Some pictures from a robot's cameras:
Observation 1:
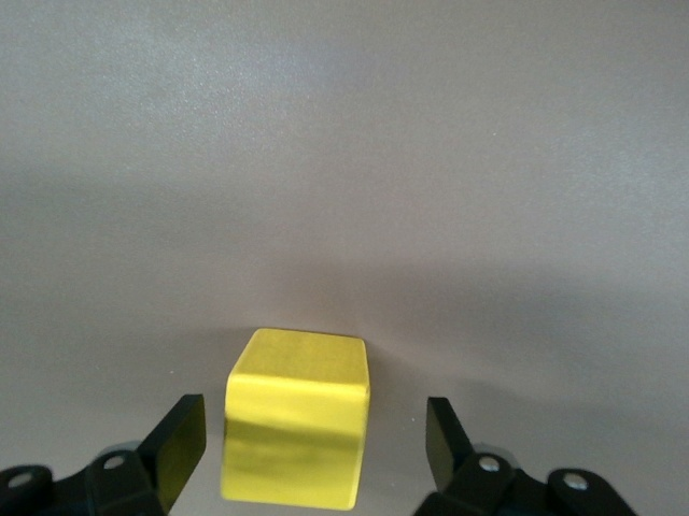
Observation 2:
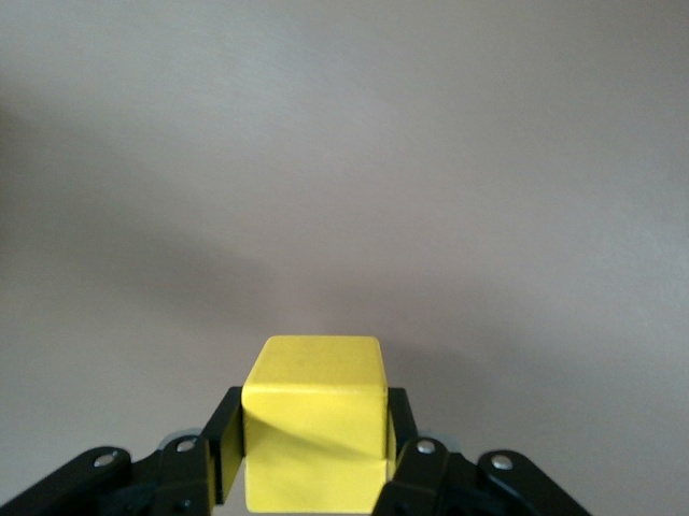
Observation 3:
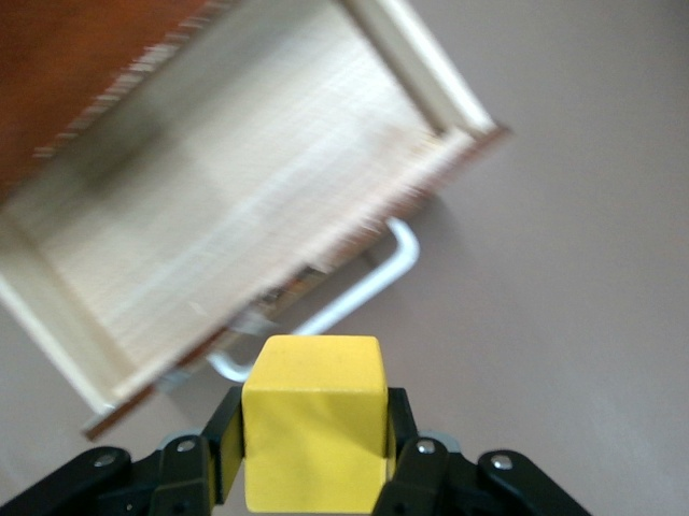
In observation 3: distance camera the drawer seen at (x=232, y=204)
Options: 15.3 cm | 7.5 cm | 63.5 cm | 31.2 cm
31.2 cm

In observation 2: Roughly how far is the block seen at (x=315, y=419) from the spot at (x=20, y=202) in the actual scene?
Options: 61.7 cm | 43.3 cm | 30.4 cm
30.4 cm

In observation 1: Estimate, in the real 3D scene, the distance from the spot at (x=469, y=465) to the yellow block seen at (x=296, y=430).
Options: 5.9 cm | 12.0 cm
5.9 cm

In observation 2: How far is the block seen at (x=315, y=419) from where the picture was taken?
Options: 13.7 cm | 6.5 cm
13.7 cm

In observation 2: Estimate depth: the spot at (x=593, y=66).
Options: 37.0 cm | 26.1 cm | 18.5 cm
26.1 cm

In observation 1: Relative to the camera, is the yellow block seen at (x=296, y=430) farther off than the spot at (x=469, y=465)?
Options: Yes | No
Yes

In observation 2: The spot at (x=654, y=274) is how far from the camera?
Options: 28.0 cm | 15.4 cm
28.0 cm

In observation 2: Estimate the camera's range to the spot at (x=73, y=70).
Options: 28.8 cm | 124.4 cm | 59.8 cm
28.8 cm

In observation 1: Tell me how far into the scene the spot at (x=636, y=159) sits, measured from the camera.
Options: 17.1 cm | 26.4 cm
17.1 cm

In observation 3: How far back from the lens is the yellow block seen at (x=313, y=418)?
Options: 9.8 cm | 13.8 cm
13.8 cm

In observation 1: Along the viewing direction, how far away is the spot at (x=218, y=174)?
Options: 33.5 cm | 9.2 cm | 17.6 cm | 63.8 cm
17.6 cm

